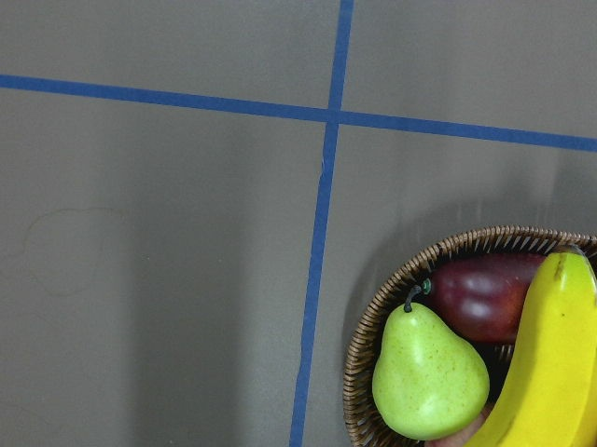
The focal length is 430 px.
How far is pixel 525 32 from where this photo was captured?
327mm

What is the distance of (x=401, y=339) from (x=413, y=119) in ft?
0.544

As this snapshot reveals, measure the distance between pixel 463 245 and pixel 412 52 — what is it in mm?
151

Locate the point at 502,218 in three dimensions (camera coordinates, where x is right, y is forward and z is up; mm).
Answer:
(159, 336, 3)

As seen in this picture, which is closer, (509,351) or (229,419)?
(509,351)

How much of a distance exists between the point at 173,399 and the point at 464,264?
0.246 meters

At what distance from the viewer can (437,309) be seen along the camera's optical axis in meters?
0.290

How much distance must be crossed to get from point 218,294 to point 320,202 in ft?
0.354

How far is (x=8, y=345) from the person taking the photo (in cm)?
34.1

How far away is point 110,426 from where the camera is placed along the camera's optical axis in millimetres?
345

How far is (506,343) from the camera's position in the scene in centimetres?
28.3

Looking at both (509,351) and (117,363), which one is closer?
(509,351)

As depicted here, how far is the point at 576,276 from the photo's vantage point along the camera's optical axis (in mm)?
241

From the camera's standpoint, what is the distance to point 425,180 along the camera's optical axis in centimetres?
33.4

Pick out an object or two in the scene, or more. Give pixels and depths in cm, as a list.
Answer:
- dark red fruit (480,293): 27.7 cm
- pear (429,373): 26.6 cm

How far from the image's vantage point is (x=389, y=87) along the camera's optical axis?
330 mm

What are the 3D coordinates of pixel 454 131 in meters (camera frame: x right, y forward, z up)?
(0.120, 0.332, 0.070)
